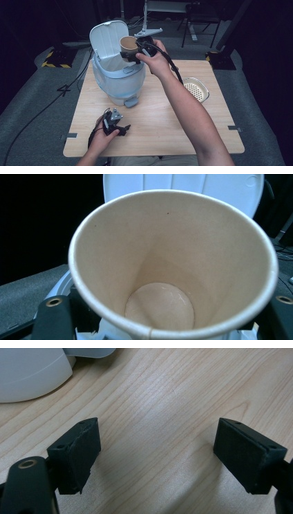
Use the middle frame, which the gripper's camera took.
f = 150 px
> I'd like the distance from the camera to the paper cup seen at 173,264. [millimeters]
149 millimeters
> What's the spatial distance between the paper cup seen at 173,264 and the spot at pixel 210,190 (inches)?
3.5 inches
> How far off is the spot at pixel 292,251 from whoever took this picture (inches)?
59.5 inches
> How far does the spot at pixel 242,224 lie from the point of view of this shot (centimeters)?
7.8 centimeters
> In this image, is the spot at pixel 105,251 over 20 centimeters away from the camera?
no
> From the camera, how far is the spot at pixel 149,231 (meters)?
0.120 meters
